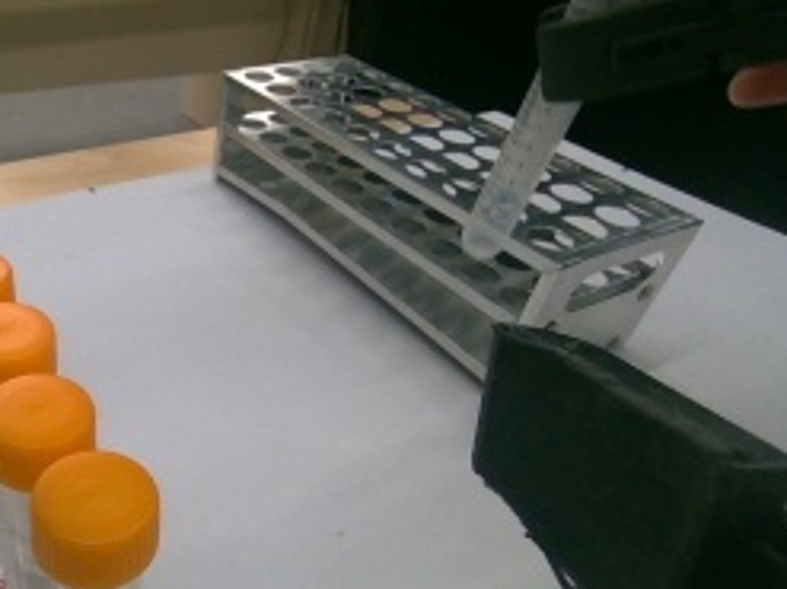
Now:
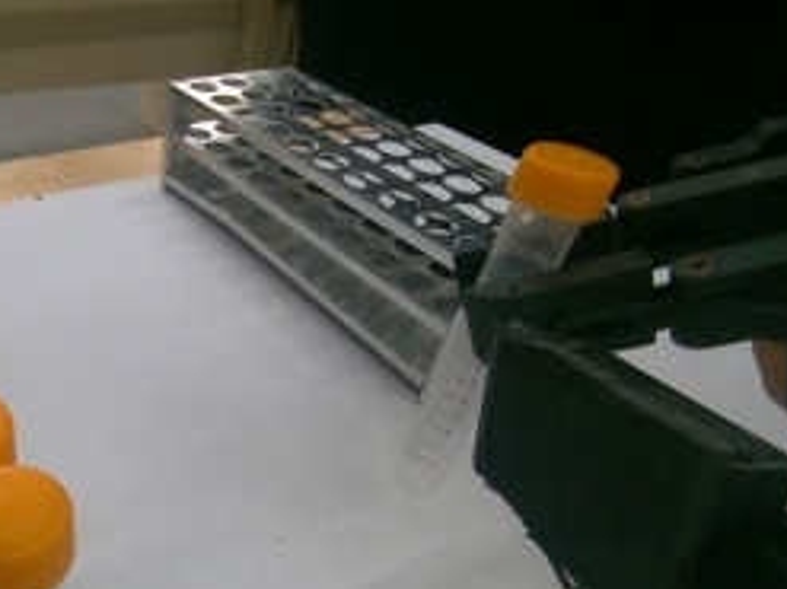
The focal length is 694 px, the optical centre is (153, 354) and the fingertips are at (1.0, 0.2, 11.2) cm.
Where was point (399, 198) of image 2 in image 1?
[462, 188]
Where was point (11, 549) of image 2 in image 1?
[98, 533]
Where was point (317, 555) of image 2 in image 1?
[381, 550]
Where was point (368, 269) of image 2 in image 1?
[429, 259]
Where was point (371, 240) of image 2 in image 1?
[433, 230]
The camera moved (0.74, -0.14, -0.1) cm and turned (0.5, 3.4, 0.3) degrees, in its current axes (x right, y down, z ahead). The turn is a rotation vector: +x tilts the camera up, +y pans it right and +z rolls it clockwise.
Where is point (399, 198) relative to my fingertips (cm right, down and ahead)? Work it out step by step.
Match in image 1: (462, 188)
Lens distortion: small, but the shift is too small to rely on once the turn is undone
Depth by eye ~ 32.8 cm
Right of the camera = (x - centre x) * depth / focal length = (399 - 153) * 32.8 / 694 = 11.6 cm
Down from the camera = (y - centre y) * depth / focal length = (198 - 354) * 32.8 / 694 = -7.4 cm
From the fingertips = (right, down, depth) - fingertips = (11.6, -7.4, 32.8) - (1.0, 0.2, 11.2) = (10.6, -7.6, 21.6) cm
If I closed now, would that point be between the fingertips? no
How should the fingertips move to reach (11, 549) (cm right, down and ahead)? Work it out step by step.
Match in image 1: (98, 533)
Lens distortion: small
Without the rotation = (98, 533) rotated by (-0.5, -3.4, -0.3) degrees = (57, 541)
Disparity in x = 57 - 11 = 46 px
Pixels from centre = 57 - 153 = -96 px
Depth = (focal length * move right - pixels from centre * move ahead) / disparity = (694 * 0.74 - (-96) * (-0.1)) / 46 = (513.56 - 9.6) / 46 = 503.96 / 46 = 11.0 cm
Right of the camera = (x - centre x) * depth / focal length = (11 - 153) * 11.0 / 694 = -2.3 cm
Down from the camera = (y - centre y) * depth / focal length = (549 - 354) * 11.0 / 694 = 3.1 cm
From the fingertips = (right, down, depth) - fingertips = (-2.3, 3.1, 11.0) - (1.0, 0.2, 11.2) = (-3.3, 2.9, -0.2) cm
If I closed now, would that point be between the fingertips? no
